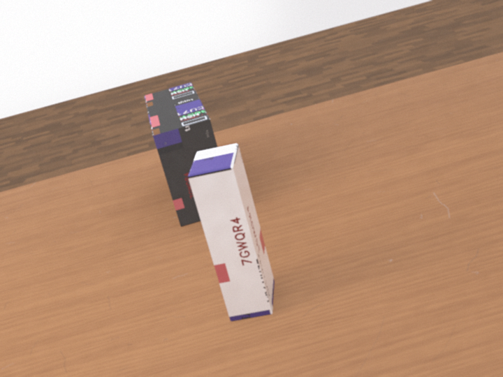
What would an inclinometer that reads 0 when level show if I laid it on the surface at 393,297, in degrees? 0
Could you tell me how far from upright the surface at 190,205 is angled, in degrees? 0
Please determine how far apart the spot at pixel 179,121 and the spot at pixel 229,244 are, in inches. 7
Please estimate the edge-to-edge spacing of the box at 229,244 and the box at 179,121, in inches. 5
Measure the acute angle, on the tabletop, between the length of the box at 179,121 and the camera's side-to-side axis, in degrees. 80
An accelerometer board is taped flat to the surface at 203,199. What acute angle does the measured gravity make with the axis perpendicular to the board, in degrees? 90
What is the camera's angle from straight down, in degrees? 69
